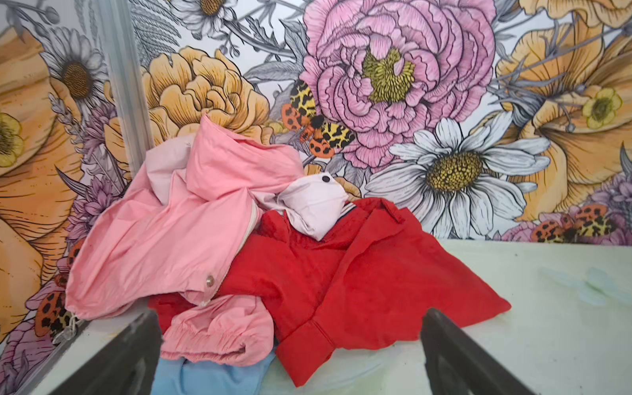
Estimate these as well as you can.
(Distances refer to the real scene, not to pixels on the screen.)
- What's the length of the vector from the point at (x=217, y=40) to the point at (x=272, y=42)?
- Approx. 10.3 cm
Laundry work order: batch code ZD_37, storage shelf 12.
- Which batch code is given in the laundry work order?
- The batch code is ZD_37.
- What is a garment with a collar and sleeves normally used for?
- Wearing on the body
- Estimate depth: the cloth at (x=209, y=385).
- Approx. 26.4 cm
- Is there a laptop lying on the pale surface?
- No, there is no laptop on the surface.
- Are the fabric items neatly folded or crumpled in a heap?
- Crumpled in a heap
